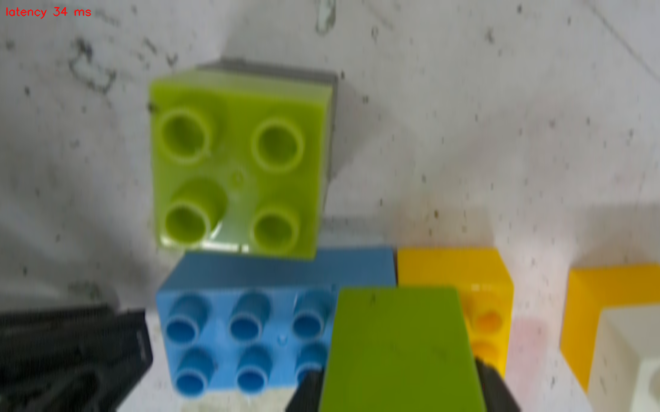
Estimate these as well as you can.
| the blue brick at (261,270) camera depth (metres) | 0.117 |
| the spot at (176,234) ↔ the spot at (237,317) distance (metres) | 0.033 |
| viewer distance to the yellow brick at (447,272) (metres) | 0.117 |
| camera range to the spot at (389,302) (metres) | 0.106 |
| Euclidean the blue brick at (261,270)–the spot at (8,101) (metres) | 0.077 |
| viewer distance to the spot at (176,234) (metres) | 0.084 |
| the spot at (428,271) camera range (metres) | 0.118 |
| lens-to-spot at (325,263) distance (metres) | 0.120 |
